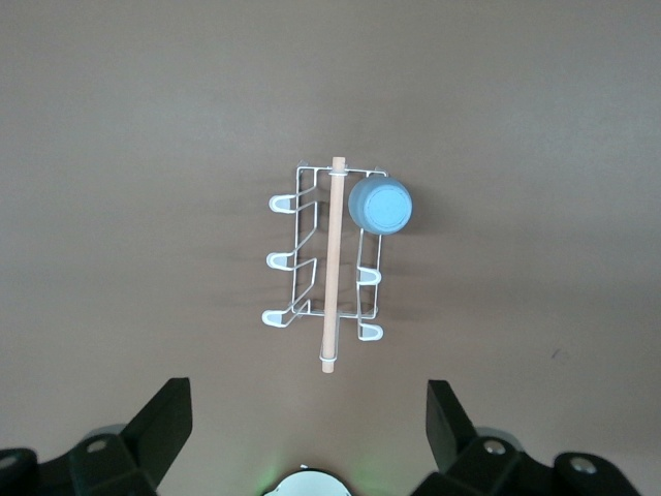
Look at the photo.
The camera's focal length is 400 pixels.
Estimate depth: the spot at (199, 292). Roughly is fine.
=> It's 650 mm away.
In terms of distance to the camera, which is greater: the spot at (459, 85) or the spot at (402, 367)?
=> The spot at (402, 367), by depth.
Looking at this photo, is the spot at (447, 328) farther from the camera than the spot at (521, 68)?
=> Yes
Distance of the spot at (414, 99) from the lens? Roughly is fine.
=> I'd estimate 570 mm.
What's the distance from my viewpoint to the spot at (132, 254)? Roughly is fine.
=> 642 mm from the camera.
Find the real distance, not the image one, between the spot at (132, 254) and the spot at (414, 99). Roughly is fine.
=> 498 mm or so.
